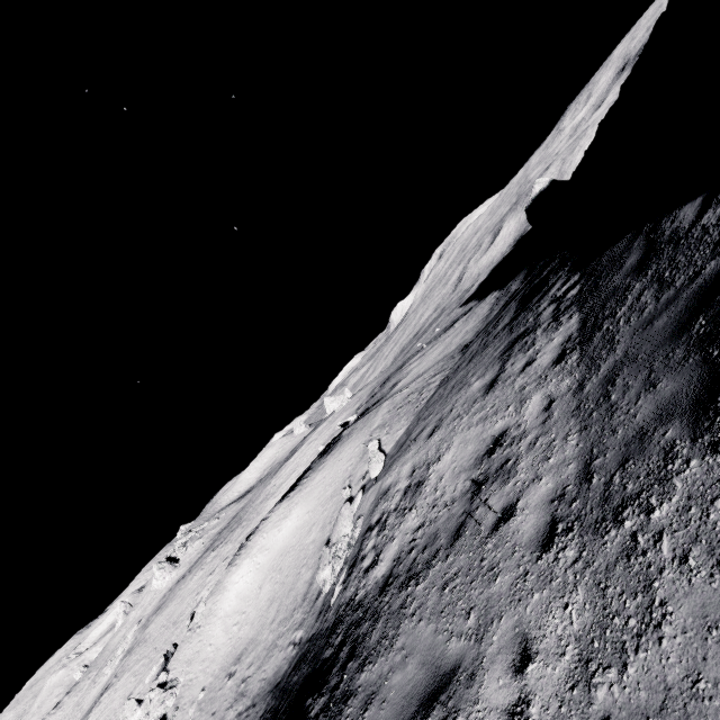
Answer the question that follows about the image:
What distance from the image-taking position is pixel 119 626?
52.2 m

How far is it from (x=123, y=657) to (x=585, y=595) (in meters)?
53.4

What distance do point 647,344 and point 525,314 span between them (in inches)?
261

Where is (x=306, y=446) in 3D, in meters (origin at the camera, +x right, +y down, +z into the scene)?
(-5.51, 8.87, 37.09)

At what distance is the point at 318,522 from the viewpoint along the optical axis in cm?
1446

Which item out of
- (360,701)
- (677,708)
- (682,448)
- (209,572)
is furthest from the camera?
(209,572)

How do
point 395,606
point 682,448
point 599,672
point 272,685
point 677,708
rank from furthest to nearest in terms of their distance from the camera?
point 272,685, point 395,606, point 682,448, point 599,672, point 677,708

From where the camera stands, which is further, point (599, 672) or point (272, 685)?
point (272, 685)

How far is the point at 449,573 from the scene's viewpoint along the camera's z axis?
5.65m

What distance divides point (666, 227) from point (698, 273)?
215cm

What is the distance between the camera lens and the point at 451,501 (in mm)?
7227

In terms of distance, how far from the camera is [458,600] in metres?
5.03

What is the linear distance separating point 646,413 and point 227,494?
73.2m

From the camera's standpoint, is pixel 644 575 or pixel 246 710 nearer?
pixel 644 575

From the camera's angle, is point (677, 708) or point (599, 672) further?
point (599, 672)

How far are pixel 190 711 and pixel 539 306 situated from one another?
1871 centimetres

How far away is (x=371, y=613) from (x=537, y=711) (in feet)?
14.2

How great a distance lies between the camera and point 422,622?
5371mm

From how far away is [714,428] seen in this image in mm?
3260

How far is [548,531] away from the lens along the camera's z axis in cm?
447

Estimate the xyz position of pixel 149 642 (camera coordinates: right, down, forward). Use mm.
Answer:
(-19006, 25494, 32438)

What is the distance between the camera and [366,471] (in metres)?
14.2

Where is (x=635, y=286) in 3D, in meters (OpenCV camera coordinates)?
(4.80, -1.28, 6.28)
